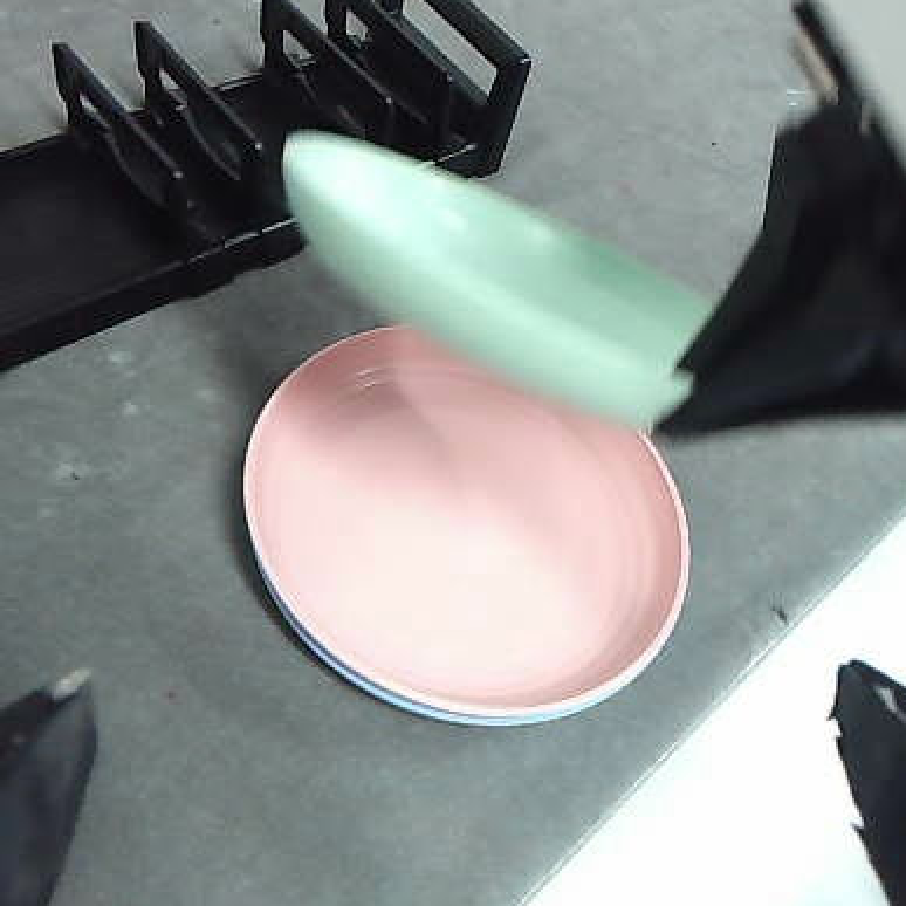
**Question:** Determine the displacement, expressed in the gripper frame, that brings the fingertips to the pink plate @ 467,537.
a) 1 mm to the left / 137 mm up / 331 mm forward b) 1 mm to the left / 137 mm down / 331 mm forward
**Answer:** b

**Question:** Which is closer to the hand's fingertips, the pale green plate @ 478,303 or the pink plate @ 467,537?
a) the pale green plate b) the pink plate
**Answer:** a

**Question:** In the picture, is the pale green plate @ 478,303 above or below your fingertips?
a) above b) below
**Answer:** a

